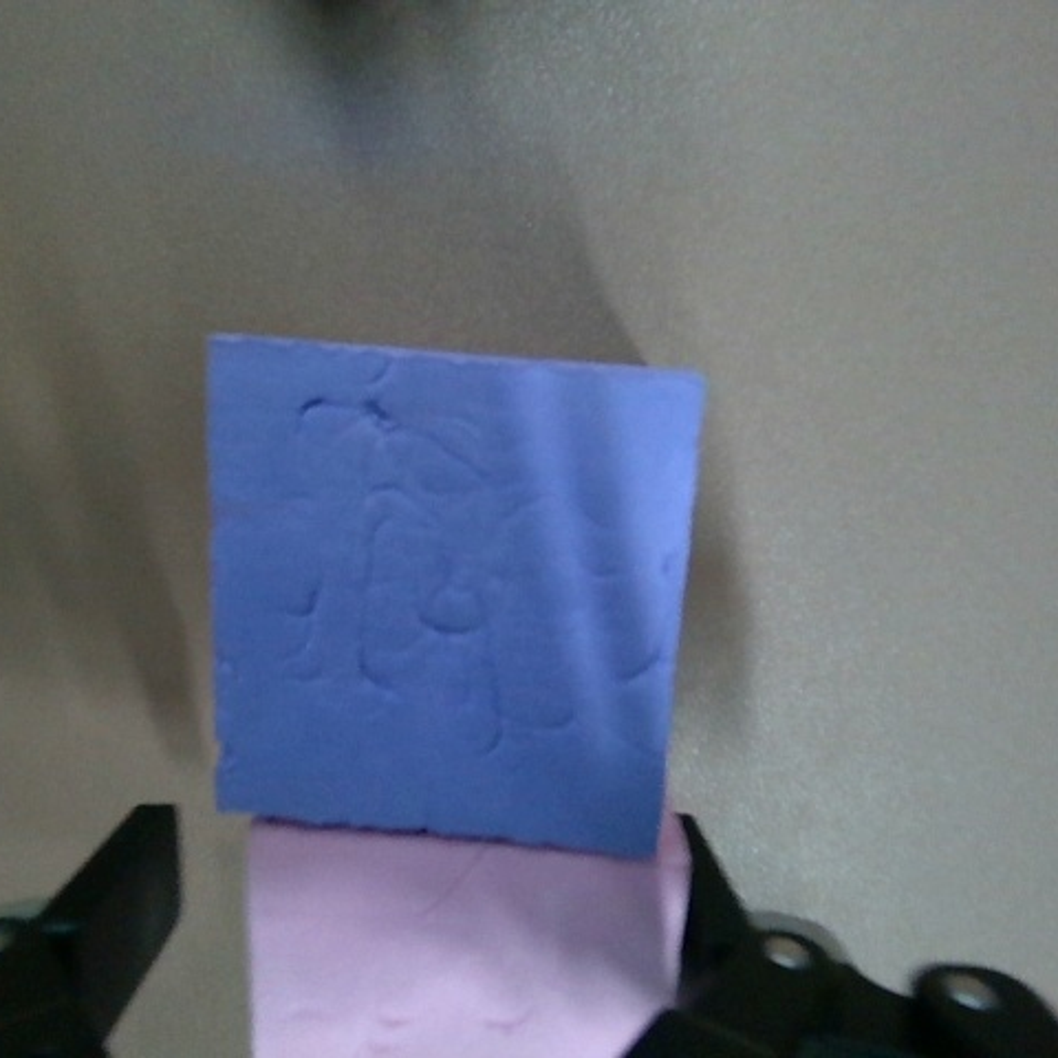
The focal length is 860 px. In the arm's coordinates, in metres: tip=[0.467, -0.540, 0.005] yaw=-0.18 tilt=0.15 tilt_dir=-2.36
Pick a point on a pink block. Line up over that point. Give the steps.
Pink block: at (422, 946)
Going straight down, the gripper lands at: (416, 861)
Offset right in the image ≈ 0.008 m
Offset up in the image ≈ 0.017 m, ignoring height (the point only appears below the landing spot because of the viewpoint)
Image right, in the arm's axes = (cos(yaw), sin(yaw)) = (cos(-0.18), sin(-0.18)) = (0.984, -0.179)
Image up, in the arm's axes = (-sin(yaw), cos(yaw)) = (0.179, 0.984)
Move = offset right × image right + offset up × image up = 0.008 × (0.984, -0.179) + 0.017 × (0.179, 0.984) = (0.011, 0.015) m
Goal = tip + move = (0.467, -0.540) + (0.011, 0.015) = (0.478, -0.525) m
Distance to move = √(0.011² + 0.015²) = 0.019 m
Lined up to begin with (within 0.02 m)? 0.019 < 0.02, so yes
